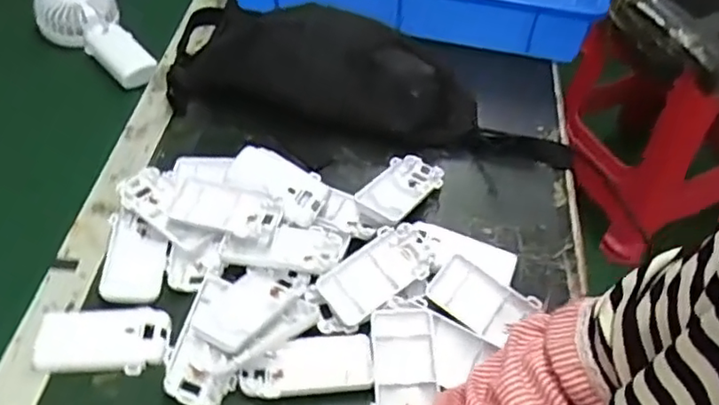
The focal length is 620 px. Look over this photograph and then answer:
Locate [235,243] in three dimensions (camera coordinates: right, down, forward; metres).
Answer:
(-0.099, 0.033, 0.494)

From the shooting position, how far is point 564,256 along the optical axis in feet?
1.744

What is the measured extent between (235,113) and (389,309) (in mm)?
280

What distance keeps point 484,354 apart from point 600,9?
0.390 m

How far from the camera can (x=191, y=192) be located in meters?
0.525

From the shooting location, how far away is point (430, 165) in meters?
0.591

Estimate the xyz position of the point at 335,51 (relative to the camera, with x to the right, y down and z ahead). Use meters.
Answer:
(-0.023, -0.148, 0.604)

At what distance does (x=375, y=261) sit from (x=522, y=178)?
0.200m

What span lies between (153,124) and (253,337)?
0.297m

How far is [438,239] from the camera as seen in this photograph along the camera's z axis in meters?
0.519

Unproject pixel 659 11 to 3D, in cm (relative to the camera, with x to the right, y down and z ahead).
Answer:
(59.2, -37.8, 121.8)

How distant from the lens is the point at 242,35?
23.30 inches

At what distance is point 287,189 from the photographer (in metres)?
0.515

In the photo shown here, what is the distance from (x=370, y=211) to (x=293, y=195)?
66 millimetres

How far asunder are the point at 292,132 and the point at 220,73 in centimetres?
9.0

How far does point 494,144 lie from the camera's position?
60.7 cm

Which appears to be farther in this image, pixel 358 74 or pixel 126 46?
pixel 126 46

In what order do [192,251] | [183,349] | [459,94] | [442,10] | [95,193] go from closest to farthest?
[183,349] < [192,251] < [95,193] < [459,94] < [442,10]

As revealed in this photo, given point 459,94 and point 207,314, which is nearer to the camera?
point 207,314

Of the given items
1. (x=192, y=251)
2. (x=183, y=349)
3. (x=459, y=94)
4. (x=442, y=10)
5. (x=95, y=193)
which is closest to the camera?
(x=183, y=349)

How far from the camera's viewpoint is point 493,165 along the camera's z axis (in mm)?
601

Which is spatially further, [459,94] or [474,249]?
[459,94]

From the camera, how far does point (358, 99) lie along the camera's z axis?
60.4 centimetres
